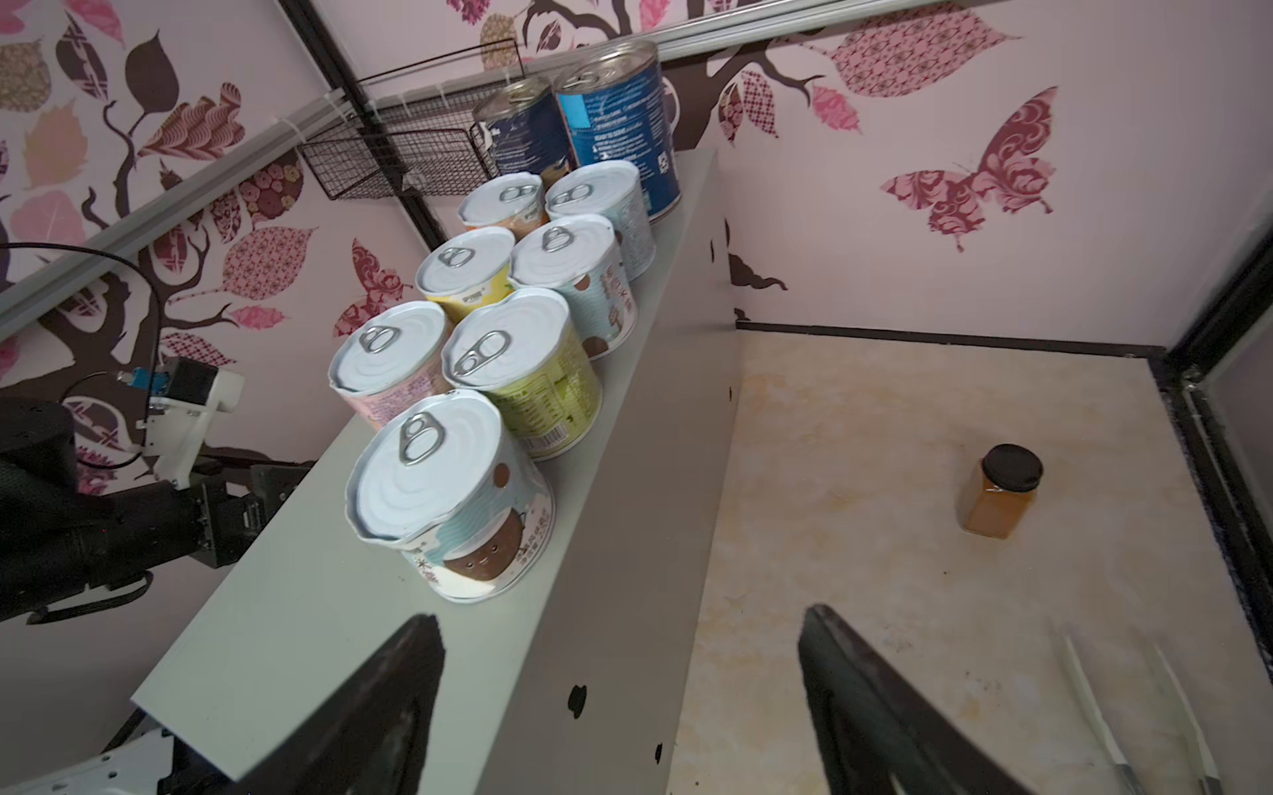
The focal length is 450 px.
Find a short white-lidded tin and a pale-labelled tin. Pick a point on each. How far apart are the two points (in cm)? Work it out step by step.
Short white-lidded tin: at (567, 260), depth ≈ 27.8 cm
Pale-labelled tin: at (386, 366), depth ≈ 25.9 cm
Difference in the image plane ≈ 12.0 cm
Depth difference = 27.8 - 25.9 = 1.9 cm
Total distance = sqrt(difference in the image plane^2 + depth difference^2) = sqrt(12.0^2 + 1.9^2) = 12.1 cm
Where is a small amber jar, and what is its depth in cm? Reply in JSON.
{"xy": [996, 498], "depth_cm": 43.4}
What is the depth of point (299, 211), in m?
0.743
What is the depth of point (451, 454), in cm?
19.4
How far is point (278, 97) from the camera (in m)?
0.696
